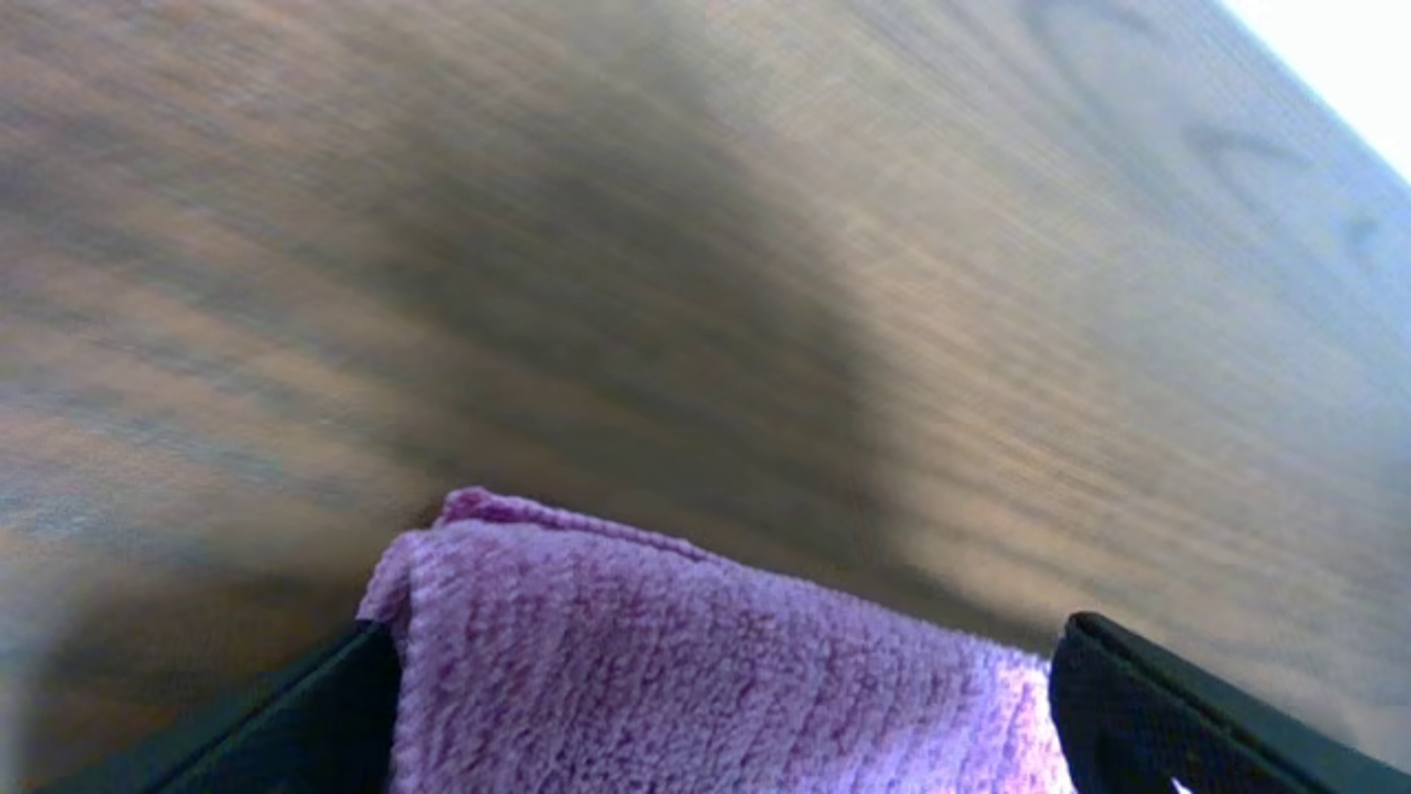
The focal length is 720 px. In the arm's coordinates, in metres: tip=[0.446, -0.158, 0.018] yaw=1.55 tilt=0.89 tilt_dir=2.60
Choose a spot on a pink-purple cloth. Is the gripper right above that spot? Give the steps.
Pink-purple cloth: pixel (629, 664)
Where the gripper would land: (661, 646)
Error right in the image ≈ -0.005 m
Error up in the image ≈ -0.002 m
Image right, in the arm's axes = (cos(yaw), sin(yaw)) = (cos(1.55), sin(1.55)) = (0.021, 1.000)
Image up, in the arm's axes = (-sin(yaw), cos(yaw)) = (-1.000, 0.021)
Move = error right · image right + error up · image up = -0.005 · (0.021, 1.000) + (-0.002) · (-1.000, 0.021) = (0.002, -0.005) m
New position = tip + move = (0.446, -0.158) + (0.002, -0.005) = (0.448, -0.163) m
Distance to move = √(0.002² + (-0.005)²) = 0.005 m
Lined up (within 0.02 m)? 0.005 < 0.02, so yes
